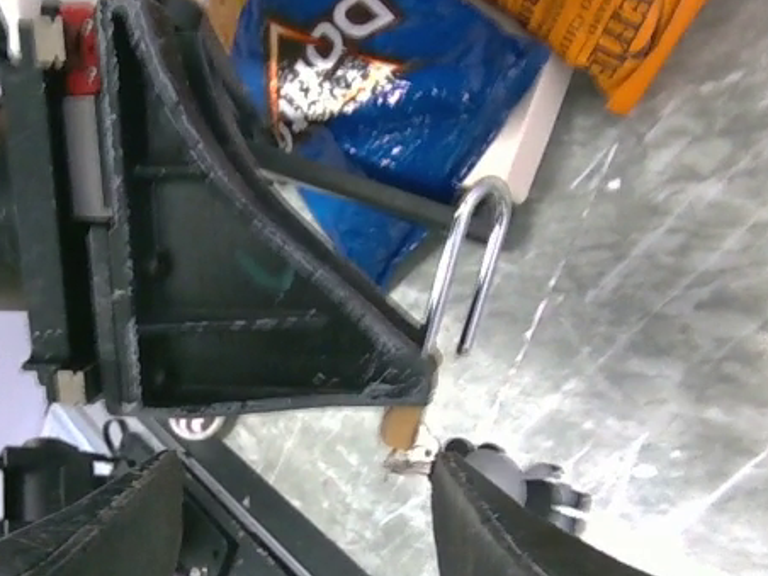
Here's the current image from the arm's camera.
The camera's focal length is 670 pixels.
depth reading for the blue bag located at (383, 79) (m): 0.366
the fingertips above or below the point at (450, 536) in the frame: above
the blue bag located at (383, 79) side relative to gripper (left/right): right
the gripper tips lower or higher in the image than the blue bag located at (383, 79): lower
